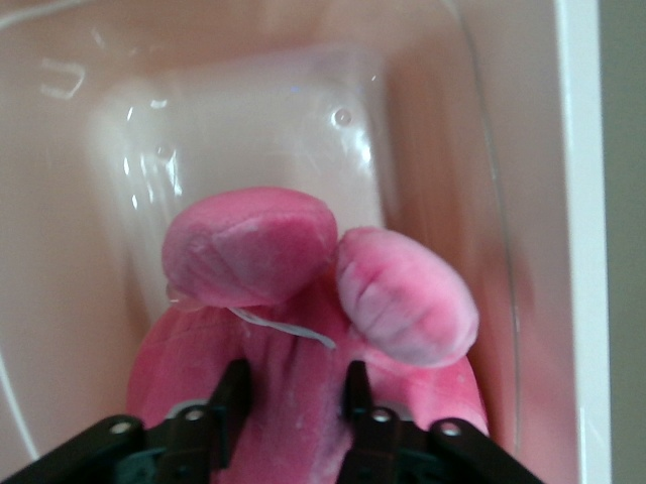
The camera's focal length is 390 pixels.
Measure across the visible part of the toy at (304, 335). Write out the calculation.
Real size ≈ 13.8 cm
Opposite edges: (147, 335), (474, 335)
Size in the image = 474 - 147 = 327 px
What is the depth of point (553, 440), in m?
0.15
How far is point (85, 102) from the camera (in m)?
0.21
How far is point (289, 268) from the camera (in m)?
0.14
